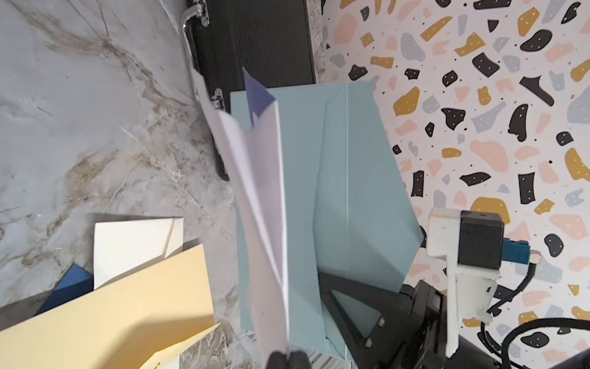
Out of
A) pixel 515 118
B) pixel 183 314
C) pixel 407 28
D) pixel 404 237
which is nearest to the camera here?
pixel 404 237

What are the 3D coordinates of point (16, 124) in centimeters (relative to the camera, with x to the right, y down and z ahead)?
(-23.5, -4.7, 27.0)

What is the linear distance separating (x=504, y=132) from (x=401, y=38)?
252mm

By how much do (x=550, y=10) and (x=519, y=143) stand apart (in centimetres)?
20.0

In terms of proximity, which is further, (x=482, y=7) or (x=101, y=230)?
(x=482, y=7)

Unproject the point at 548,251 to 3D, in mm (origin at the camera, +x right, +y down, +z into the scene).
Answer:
(444, 109, 576)

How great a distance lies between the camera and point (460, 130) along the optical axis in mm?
617

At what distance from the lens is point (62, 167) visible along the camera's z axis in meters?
0.30

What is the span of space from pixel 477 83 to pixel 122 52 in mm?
571

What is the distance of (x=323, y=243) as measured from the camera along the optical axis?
10.84 inches

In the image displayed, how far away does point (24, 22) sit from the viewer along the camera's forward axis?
274 mm

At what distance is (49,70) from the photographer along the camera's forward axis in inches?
11.35

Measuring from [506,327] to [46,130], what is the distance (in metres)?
0.77

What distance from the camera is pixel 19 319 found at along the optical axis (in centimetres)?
27.4

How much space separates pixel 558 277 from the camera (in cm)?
57.3

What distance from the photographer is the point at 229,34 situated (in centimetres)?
38.3

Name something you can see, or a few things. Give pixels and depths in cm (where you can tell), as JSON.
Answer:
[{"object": "envelope", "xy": [340, 183], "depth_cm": 26.3}, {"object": "letter paper", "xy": [258, 192]}]

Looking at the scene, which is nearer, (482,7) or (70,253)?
(70,253)
